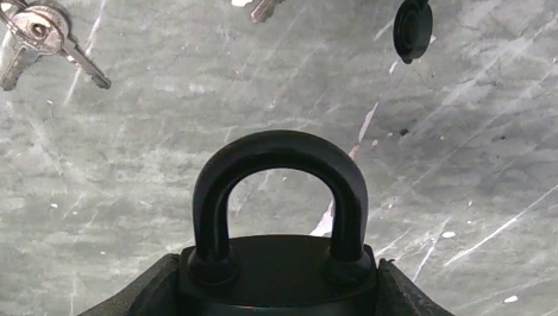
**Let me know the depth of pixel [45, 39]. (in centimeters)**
21.9 centimeters

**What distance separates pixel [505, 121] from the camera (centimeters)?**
26.6 centimeters

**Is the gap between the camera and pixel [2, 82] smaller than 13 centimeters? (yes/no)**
no

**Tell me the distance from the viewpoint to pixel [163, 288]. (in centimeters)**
11.5 centimeters

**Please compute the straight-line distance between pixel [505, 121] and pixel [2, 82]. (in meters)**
0.241 meters

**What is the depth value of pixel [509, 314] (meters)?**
0.392 meters

